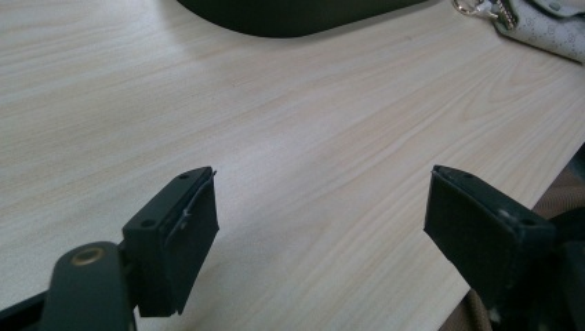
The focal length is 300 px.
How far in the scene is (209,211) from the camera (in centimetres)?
9.1

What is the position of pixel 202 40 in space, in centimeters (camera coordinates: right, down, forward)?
(-5.6, -7.8, 18.5)

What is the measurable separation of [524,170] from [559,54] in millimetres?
182

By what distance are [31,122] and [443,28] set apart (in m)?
0.30

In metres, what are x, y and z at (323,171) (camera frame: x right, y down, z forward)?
(0.017, 0.003, 0.165)

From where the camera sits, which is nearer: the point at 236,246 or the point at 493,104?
the point at 236,246

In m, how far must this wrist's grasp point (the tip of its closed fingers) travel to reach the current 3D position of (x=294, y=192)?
0.04

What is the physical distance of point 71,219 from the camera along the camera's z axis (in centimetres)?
12.3

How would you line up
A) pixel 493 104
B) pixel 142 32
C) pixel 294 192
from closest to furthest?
pixel 294 192, pixel 142 32, pixel 493 104

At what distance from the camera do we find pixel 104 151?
13.9 centimetres

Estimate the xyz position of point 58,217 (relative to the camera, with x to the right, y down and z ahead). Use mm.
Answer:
(-96, 21, 122)

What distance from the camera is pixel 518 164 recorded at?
0.683ft

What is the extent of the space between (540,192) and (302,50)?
0.19 meters

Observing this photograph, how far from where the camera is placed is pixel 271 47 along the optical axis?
0.20 metres

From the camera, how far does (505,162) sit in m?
0.21

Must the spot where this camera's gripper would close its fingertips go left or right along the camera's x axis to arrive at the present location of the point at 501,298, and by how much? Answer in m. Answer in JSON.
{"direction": "right", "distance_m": 0.039}

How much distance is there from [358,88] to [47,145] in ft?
0.57

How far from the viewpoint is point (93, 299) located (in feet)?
0.17

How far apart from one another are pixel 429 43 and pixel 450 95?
5.6cm

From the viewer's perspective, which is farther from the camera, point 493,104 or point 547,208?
point 547,208

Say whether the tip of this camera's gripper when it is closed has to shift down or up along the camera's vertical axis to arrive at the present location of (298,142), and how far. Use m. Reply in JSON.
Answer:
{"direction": "up", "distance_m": 0.020}

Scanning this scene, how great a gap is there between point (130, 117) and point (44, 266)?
0.07 meters

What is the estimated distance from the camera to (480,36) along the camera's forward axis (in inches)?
10.93

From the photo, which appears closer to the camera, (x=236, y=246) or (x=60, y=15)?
(x=236, y=246)

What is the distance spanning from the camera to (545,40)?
28.1 centimetres

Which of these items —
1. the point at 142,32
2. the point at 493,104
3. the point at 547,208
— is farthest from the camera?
the point at 547,208

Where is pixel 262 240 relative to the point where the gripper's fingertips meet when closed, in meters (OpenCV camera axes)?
(-0.023, 0.027, 0.026)
